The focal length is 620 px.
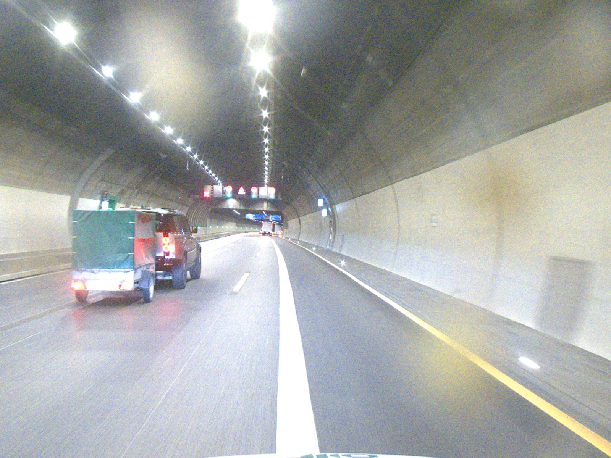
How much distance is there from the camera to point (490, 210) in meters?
12.5

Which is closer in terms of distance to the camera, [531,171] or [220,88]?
[531,171]

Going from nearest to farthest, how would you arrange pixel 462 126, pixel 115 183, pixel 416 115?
pixel 462 126 → pixel 416 115 → pixel 115 183

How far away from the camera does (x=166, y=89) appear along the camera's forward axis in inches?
1207

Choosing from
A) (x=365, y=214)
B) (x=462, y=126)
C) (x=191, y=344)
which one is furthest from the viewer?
(x=365, y=214)

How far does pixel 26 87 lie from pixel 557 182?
2033 centimetres

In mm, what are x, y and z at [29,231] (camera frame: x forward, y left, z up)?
(31070, 13994, -104)

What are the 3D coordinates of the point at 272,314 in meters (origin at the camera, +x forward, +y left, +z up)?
(11.20, 0.60, -1.49)

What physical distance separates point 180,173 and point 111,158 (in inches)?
882

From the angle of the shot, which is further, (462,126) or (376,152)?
(376,152)

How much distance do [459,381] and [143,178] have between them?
1870 inches

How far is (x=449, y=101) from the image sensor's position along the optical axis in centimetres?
1265

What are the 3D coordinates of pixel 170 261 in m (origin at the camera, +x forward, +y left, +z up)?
(13.66, 3.00, -0.68)

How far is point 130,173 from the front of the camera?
46.3m

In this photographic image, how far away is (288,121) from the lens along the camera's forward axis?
32145 mm

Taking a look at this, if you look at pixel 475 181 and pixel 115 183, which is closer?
pixel 475 181

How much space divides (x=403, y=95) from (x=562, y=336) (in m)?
7.91

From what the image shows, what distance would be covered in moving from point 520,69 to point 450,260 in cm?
670

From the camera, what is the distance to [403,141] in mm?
17705

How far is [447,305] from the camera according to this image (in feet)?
41.1

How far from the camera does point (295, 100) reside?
26466mm

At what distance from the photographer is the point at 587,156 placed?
330 inches

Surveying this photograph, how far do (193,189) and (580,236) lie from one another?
7306cm
